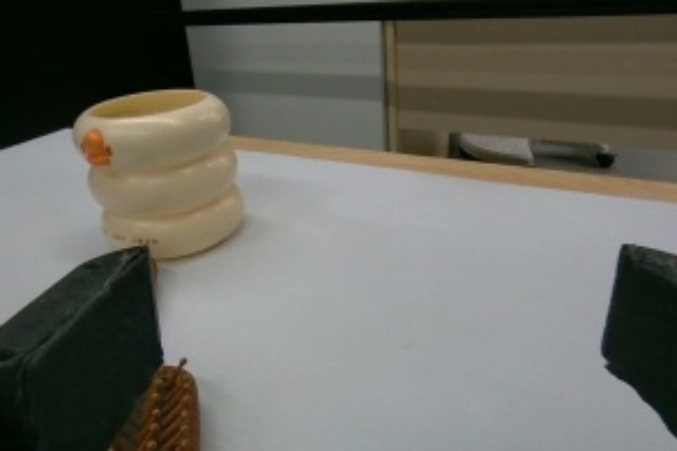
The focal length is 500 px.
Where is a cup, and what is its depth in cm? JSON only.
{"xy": [160, 173], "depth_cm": 31.5}
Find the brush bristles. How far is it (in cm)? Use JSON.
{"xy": [153, 447], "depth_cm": 17.9}
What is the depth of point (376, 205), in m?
0.402
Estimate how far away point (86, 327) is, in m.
0.070
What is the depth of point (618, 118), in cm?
127.9
